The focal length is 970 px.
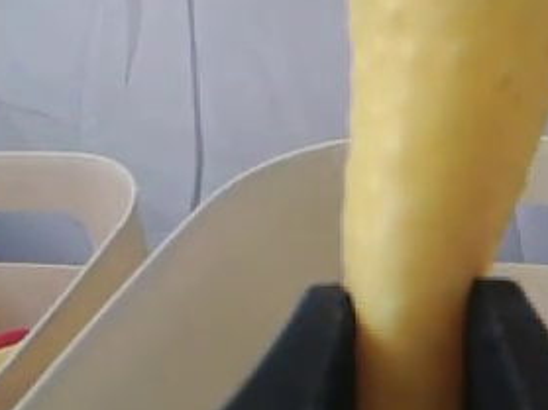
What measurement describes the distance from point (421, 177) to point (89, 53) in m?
0.480

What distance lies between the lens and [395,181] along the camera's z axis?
0.337 ft

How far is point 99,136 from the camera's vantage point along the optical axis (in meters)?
0.592

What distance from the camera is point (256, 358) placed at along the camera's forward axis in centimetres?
34.9

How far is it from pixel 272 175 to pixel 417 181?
0.811 feet

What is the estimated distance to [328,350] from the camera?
0.099 m

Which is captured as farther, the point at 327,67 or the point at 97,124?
the point at 97,124

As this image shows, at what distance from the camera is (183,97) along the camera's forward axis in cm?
54.7

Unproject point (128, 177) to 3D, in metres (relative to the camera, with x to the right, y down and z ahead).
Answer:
(-0.053, -0.011, 0.368)

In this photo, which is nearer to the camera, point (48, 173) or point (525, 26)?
point (525, 26)

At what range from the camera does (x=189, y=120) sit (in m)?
0.555

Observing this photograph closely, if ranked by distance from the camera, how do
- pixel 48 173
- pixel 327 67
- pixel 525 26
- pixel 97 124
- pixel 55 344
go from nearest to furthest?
1. pixel 525 26
2. pixel 55 344
3. pixel 48 173
4. pixel 327 67
5. pixel 97 124

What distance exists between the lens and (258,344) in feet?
1.150

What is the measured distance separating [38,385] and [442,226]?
0.186 m

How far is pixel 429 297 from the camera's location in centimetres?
10.3

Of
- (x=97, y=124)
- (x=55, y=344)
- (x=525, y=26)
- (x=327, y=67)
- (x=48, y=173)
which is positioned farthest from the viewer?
(x=97, y=124)

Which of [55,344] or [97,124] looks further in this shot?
[97,124]

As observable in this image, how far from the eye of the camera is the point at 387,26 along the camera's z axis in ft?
0.331

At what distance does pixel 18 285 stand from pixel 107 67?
0.536 feet

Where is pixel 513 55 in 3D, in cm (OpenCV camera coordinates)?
(2.5, -1.5, 9.8)

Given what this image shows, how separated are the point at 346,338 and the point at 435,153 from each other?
0.070 feet

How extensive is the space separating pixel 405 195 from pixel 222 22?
0.418 metres

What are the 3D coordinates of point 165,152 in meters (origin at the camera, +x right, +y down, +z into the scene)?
(-0.062, -0.031, 0.577)
